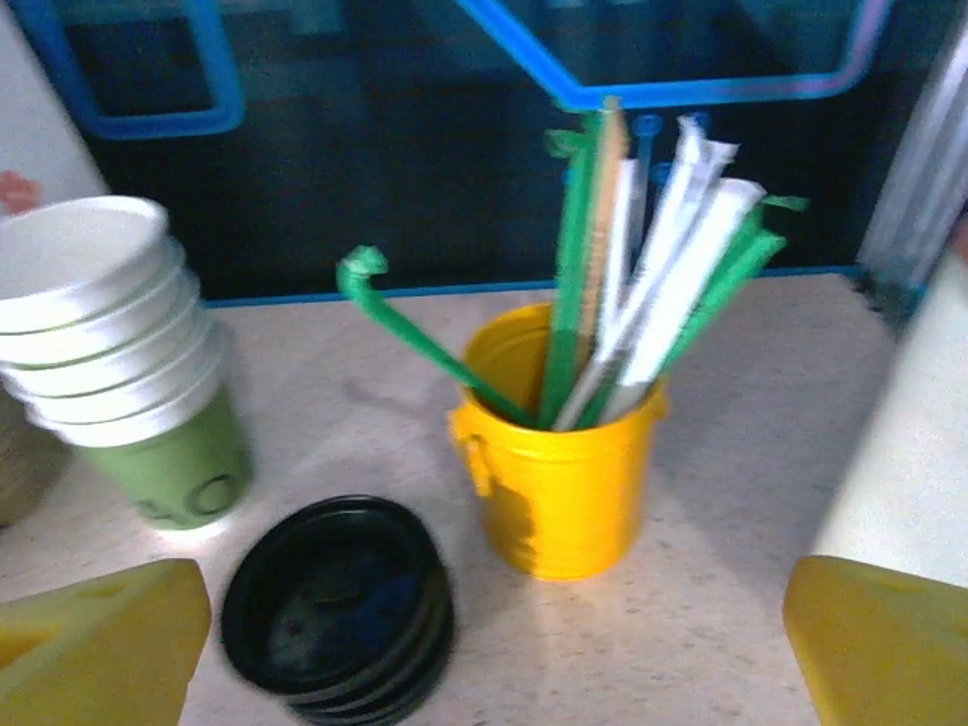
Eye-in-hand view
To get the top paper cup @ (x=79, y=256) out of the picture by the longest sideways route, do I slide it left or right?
right
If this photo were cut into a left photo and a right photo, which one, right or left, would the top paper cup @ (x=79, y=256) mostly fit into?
left
